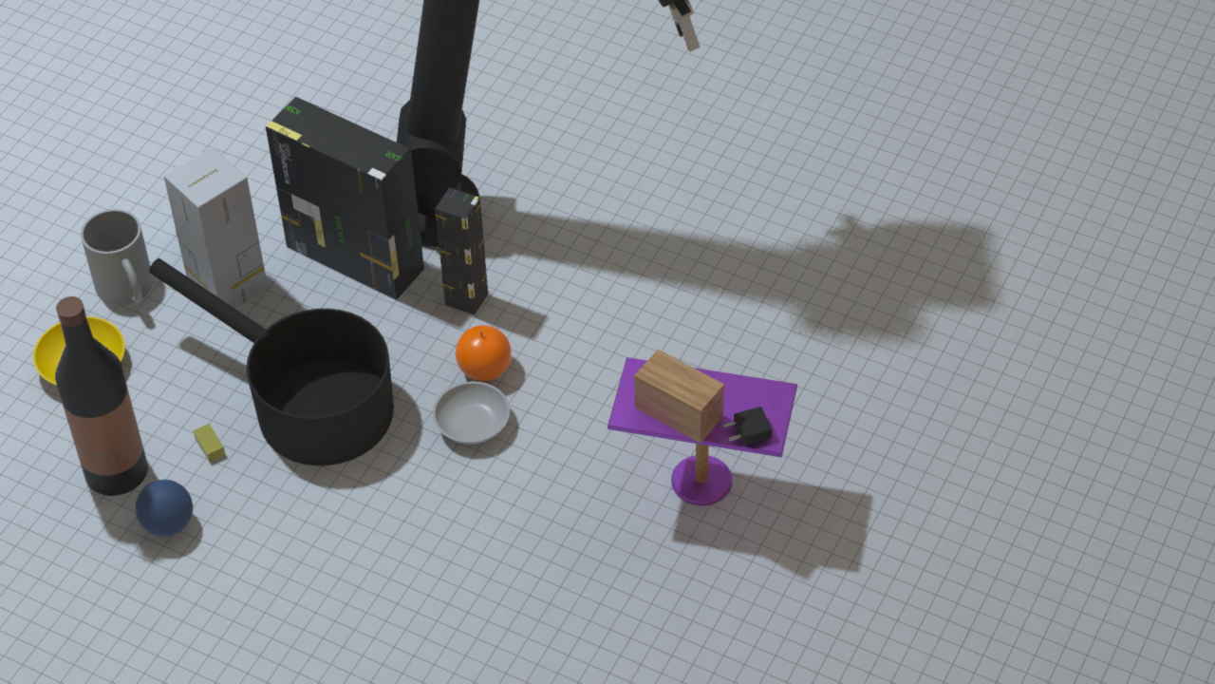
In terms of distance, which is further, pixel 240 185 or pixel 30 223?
pixel 30 223

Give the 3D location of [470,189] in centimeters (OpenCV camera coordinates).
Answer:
(-17.7, -19.7, 321.7)

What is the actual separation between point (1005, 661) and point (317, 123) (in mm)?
1045

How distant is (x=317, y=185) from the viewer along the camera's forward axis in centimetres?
306.2

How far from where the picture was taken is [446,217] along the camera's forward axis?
3002 millimetres

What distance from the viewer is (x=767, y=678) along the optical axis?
2.776 metres

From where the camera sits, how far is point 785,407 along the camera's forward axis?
9.297ft

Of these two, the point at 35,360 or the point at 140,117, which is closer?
the point at 35,360

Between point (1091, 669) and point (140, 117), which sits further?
point (140, 117)

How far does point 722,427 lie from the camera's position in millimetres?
2816

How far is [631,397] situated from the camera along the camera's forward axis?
284.7cm

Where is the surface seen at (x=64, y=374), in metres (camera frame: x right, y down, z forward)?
(-0.614, 0.037, 2.810)

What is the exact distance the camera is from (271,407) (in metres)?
2.917

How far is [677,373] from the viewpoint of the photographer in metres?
2.792

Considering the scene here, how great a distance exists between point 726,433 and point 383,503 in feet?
1.411

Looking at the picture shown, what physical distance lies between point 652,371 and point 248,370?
503 mm

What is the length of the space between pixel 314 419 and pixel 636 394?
0.387 metres

